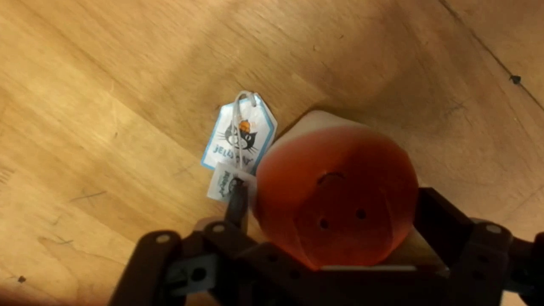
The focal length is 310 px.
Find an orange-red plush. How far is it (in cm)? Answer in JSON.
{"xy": [335, 206], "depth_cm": 13.0}
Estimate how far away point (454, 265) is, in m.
0.09
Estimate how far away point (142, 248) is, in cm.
10.2
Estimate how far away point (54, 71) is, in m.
0.18
